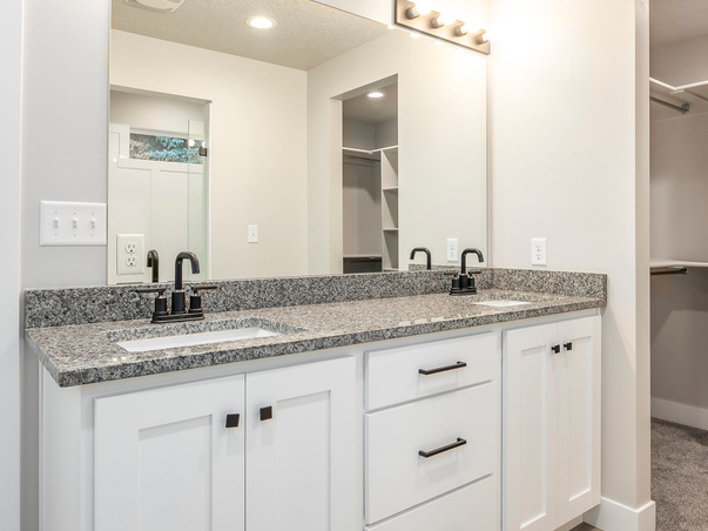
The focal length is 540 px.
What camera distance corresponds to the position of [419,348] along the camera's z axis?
1562 mm

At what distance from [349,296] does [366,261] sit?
7.3 inches

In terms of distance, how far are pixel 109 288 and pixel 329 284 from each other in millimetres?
822

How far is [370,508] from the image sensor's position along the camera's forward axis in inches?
57.4

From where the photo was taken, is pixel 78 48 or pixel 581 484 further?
pixel 581 484

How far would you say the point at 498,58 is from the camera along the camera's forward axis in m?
2.58

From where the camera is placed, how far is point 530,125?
2.45m

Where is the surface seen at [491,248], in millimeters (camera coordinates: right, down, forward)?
(682, -90, 2664)

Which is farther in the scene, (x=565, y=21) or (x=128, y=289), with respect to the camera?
(x=565, y=21)

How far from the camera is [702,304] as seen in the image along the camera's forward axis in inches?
133

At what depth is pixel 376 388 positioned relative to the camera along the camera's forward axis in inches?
57.6

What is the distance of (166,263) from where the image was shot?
1.72 meters

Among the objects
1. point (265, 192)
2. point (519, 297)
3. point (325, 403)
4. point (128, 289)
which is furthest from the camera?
point (519, 297)

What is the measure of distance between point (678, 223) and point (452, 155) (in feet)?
6.03

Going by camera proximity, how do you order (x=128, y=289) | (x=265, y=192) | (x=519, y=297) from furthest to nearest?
(x=519, y=297) > (x=265, y=192) > (x=128, y=289)

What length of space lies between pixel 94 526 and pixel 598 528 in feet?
6.58

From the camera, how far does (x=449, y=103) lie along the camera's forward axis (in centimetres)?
250

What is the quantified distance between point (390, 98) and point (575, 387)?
1410 millimetres

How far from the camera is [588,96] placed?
2.22 metres

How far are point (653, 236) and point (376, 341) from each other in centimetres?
290

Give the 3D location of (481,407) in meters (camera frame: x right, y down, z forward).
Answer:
(0.41, 0.44, 1.73)

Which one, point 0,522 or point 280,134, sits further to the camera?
point 280,134

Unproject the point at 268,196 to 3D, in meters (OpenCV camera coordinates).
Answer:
(-0.32, -0.26, 1.99)
